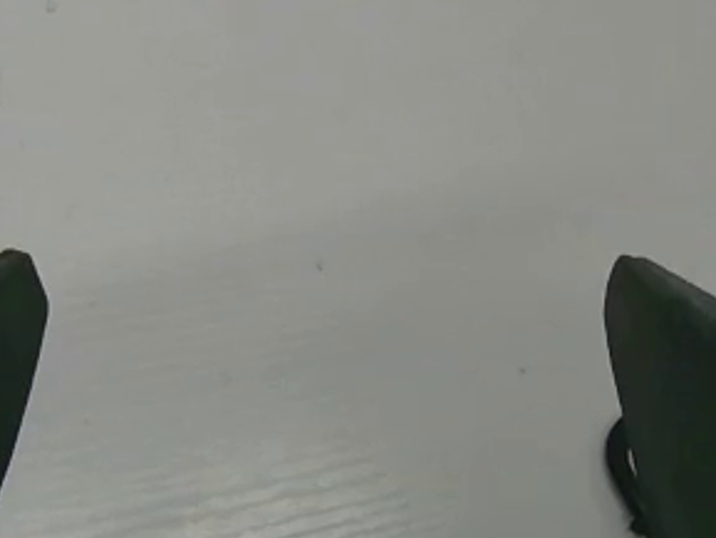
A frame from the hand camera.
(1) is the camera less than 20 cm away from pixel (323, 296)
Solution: No
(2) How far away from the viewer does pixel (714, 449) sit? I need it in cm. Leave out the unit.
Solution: 10.8
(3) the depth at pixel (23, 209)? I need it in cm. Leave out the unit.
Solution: 30.5
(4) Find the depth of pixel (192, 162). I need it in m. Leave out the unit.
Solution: 0.317
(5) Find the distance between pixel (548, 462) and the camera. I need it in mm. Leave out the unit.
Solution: 292
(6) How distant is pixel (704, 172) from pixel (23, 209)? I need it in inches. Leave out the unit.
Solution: 9.0
